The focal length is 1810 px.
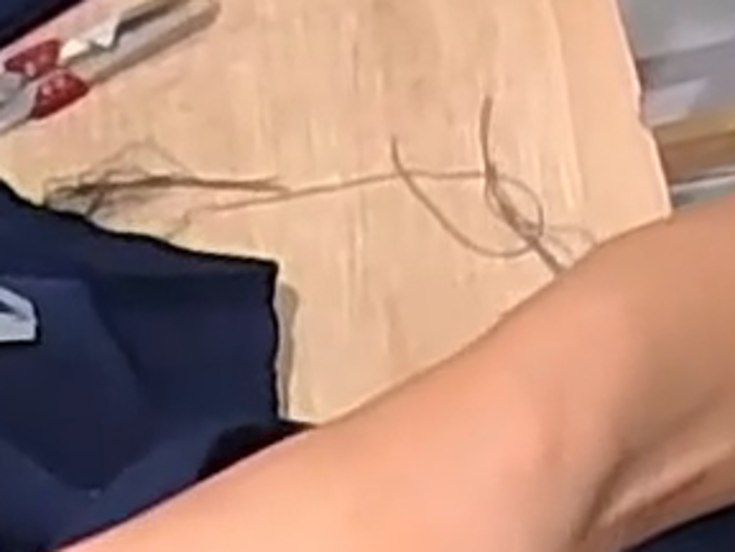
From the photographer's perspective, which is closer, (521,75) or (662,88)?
(521,75)

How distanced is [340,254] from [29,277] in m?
0.107

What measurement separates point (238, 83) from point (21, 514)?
0.237 m

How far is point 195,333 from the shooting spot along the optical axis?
1.737ft

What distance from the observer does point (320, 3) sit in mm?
640

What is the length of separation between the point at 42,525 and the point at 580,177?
0.778ft

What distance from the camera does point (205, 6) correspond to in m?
0.642

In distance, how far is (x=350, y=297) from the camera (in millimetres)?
577

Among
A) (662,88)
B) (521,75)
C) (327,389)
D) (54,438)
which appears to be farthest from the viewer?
(662,88)

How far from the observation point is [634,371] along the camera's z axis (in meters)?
0.297

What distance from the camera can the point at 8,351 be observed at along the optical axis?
476mm

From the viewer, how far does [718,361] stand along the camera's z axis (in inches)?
12.61

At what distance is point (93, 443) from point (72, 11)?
0.233 m

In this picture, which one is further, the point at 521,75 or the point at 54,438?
the point at 521,75

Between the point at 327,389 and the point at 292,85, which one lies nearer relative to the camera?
the point at 327,389

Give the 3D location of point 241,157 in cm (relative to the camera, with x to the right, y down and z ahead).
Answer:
(-4.1, -3.9, 60.4)

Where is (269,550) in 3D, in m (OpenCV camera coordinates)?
(-0.014, 0.039, 0.260)

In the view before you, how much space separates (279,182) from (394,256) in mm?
48

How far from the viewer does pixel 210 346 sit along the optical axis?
20.89 inches

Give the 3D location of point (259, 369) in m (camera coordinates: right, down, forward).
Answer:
(-0.032, 0.027, 0.535)

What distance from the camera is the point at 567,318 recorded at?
0.300 meters

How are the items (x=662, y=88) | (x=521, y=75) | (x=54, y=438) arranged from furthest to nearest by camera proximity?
(x=662, y=88)
(x=521, y=75)
(x=54, y=438)

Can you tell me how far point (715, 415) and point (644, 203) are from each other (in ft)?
0.887
